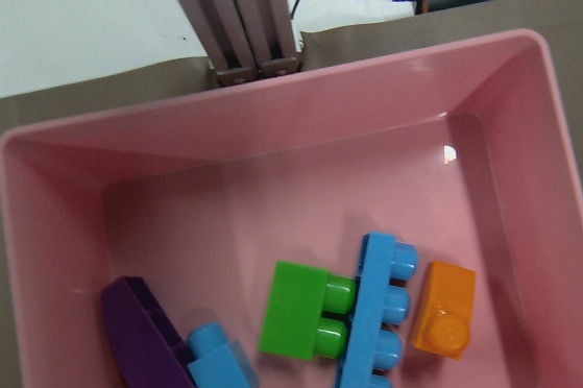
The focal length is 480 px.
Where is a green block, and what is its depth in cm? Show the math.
Position in the image: (305, 291)
Edges: (299, 358), (317, 269)
Size in pixels = √((317 − 299)² + (358 − 269)²) = 91 px
True size ≈ 6.1 cm
Distance = focal length × true size / size in pixels = 480 × 6.1 / 91 = 32.2 cm
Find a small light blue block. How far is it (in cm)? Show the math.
Position in the image: (223, 374)
Edges: (193, 377), (243, 352)
Size in pixels = √((243 − 193)² + (377 − 352)²) = 56 px
True size ≈ 3.7 cm
Distance = focal length × true size / size in pixels = 480 × 3.7 / 56 = 31.7 cm
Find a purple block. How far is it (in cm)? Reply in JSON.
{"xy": [151, 355], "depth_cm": 32.8}
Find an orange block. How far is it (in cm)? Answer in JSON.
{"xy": [441, 325], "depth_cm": 30.8}
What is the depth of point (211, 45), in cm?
32.5
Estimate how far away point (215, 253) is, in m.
0.367
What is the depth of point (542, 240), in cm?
31.6
